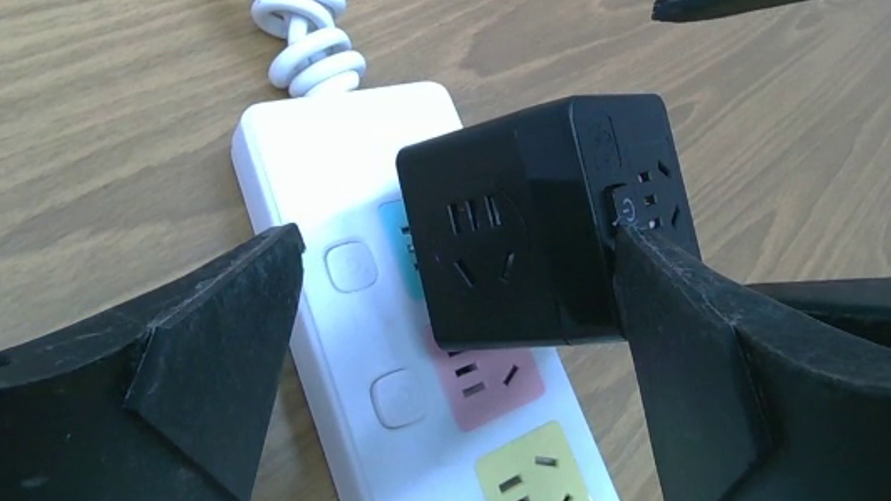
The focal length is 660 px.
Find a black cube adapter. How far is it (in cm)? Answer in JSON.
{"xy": [518, 200], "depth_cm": 16.4}
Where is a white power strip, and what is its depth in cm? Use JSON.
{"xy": [463, 454], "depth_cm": 19.2}
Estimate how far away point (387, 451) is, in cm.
18.4
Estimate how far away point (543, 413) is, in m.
0.209
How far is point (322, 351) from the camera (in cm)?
18.8
